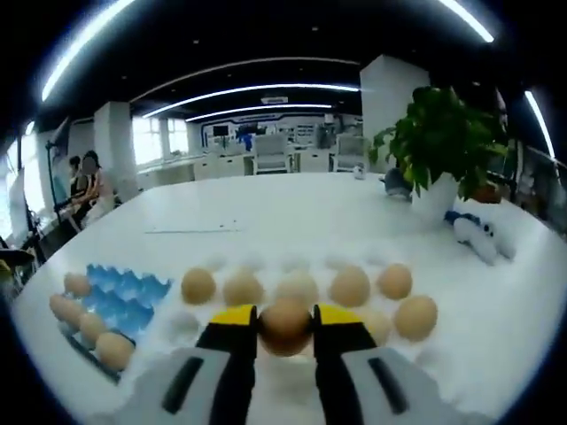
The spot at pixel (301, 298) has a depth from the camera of 160 millimetres.
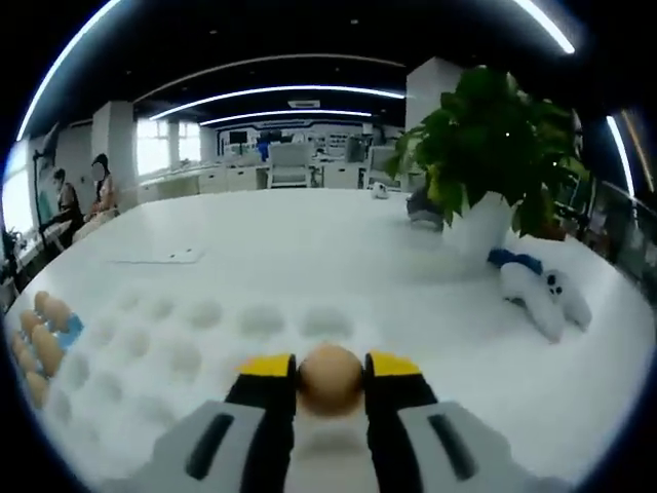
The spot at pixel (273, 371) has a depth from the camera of 82 millimetres.
